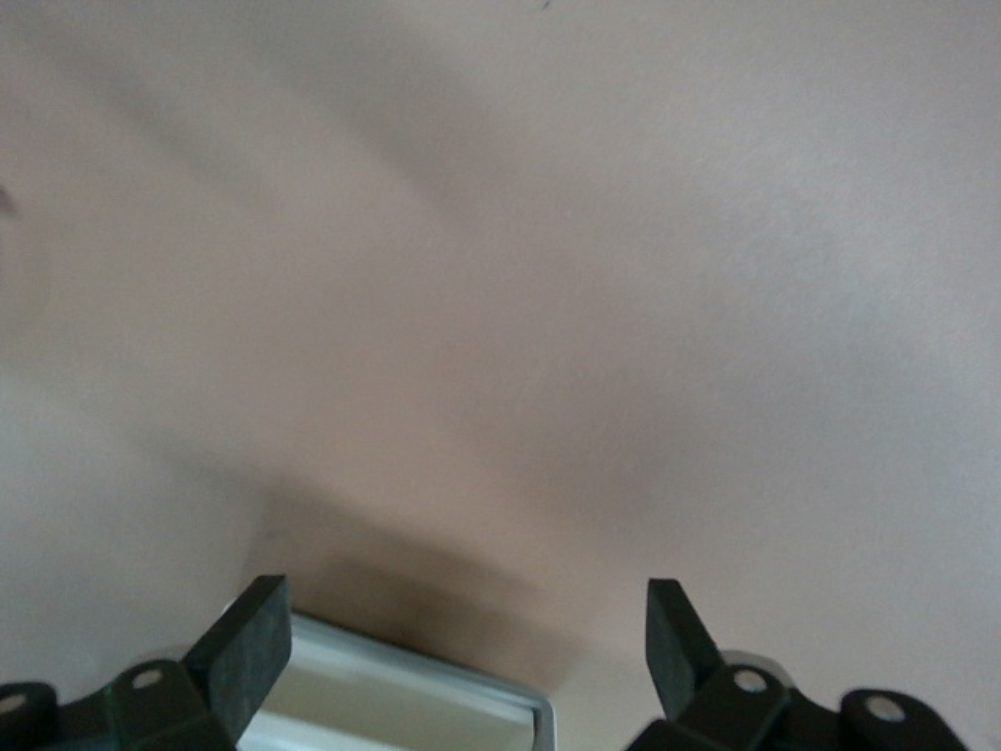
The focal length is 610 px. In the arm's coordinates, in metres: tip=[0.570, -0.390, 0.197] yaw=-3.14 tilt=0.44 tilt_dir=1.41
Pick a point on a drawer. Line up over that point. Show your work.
Drawer: at (470, 697)
Going straight down, the gripper lands at: (511, 314)
Offset right in the image: about -0.040 m
Offset up in the image: about -0.338 m
Image right, in the arm's axes = (cos(yaw), sin(yaw)) = (cos(-3.14), sin(-3.14)) = (-1.000, -0.002)
Image up, in the arm's axes = (-sin(yaw), cos(yaw)) = (0.002, -1.000)
Move = offset right * image right + offset up * image up = -0.040 * (-1.000, -0.002) + (-0.338) * (0.002, -1.000) = (0.039, 0.338) m
Target = tip + move = (0.570, -0.390) + (0.039, 0.338) = (0.609, -0.052) m
Length of the move = sqrt(0.039^2 + 0.338^2) = 0.340 m
Already lined up (within 0.02 m)? 0.340 >= 0.02, so no
